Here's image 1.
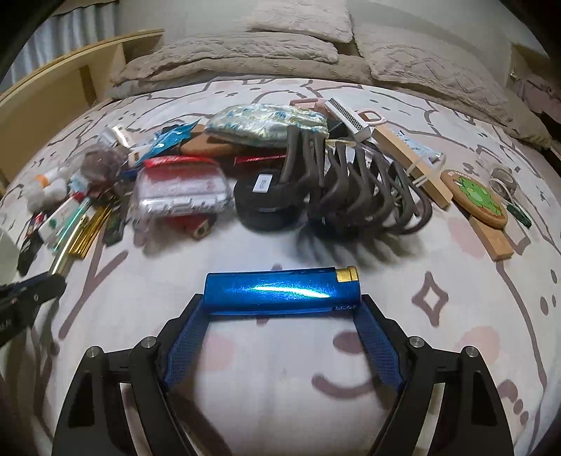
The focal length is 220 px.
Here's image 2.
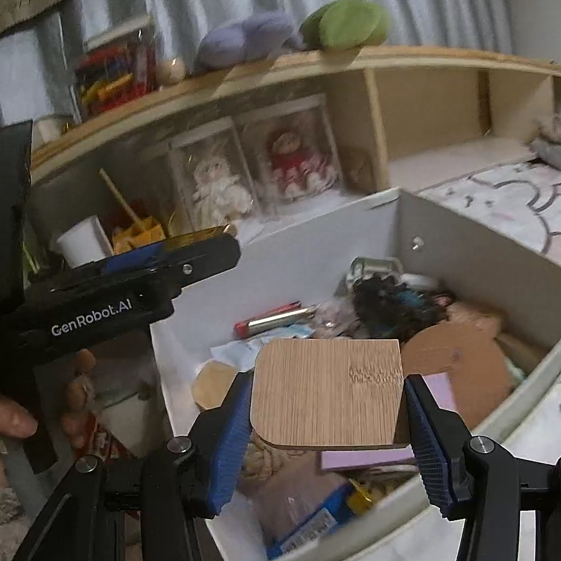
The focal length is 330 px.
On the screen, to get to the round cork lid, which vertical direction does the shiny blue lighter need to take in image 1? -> Up
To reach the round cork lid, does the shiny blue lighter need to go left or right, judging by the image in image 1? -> Right
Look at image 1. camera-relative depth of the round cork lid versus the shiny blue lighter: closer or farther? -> Farther
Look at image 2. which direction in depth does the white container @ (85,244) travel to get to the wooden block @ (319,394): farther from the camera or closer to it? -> Closer
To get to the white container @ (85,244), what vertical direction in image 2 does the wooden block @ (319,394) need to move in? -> Up
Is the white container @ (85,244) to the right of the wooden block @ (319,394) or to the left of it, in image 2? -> Left
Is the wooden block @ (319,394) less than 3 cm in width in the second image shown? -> No
